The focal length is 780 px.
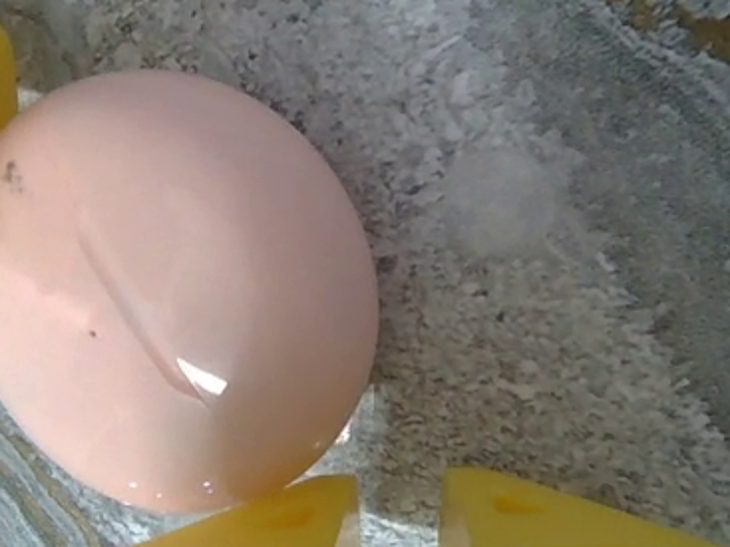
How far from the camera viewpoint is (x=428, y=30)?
78 mm

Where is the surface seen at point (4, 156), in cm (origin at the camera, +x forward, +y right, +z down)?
(7.9, -3.6, -1.2)

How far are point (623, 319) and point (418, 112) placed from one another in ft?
0.100

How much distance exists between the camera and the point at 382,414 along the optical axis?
0.095m

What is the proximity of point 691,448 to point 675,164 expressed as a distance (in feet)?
0.100

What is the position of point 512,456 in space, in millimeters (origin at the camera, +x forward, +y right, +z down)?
(90, 17, 21)

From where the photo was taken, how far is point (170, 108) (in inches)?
3.00

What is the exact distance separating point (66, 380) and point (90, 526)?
0.163ft

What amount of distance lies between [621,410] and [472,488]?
1.8cm

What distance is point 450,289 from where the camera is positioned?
0.284ft

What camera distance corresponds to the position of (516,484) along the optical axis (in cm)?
8.6

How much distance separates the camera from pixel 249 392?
7.6 centimetres

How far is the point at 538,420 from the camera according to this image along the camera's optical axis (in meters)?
0.088

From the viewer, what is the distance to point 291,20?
83 mm

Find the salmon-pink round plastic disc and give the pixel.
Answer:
(162, 309)
